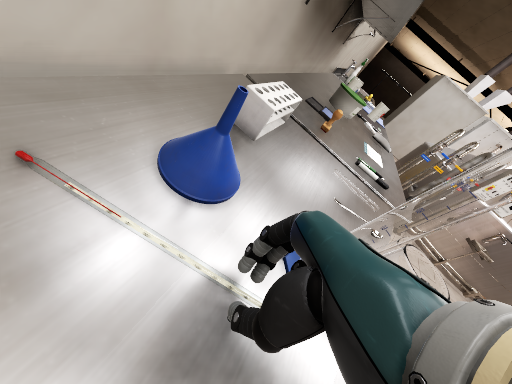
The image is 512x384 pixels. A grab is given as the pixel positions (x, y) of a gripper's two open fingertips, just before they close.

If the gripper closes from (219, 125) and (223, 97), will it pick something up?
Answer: Yes

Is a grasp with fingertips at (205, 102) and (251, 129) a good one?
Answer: Yes

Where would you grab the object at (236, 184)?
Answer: [[217, 113], [240, 125]]

